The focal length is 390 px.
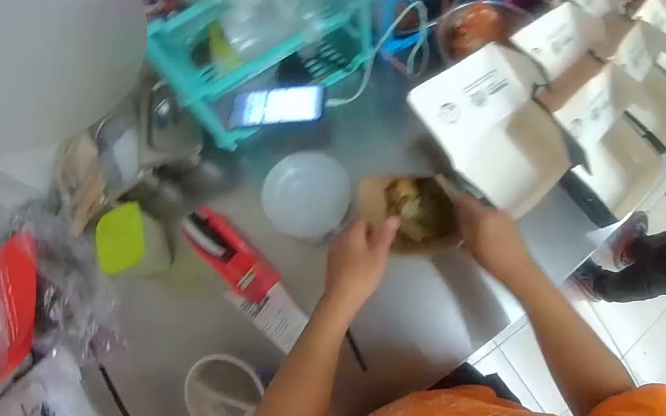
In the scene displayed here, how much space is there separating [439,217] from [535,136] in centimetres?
25.4

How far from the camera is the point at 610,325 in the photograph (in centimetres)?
161.2

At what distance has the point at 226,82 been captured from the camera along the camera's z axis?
1.652 feet

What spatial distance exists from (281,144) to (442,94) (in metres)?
0.315

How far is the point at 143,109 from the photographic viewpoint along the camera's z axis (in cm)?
60.0

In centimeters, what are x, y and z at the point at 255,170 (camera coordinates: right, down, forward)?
(-14.7, -7.1, 71.6)

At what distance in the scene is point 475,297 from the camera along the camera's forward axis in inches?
21.16

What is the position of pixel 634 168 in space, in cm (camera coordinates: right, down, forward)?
(51.9, -7.6, 52.1)

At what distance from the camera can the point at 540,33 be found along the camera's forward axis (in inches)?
20.60

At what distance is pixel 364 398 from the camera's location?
0.544m

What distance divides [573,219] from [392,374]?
1.302ft

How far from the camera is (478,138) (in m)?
0.550

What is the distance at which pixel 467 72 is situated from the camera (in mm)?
547

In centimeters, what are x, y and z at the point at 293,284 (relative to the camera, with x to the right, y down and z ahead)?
(-7.2, 13.6, 68.0)

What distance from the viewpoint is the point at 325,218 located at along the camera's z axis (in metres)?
0.575

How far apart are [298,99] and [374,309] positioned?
0.354 meters
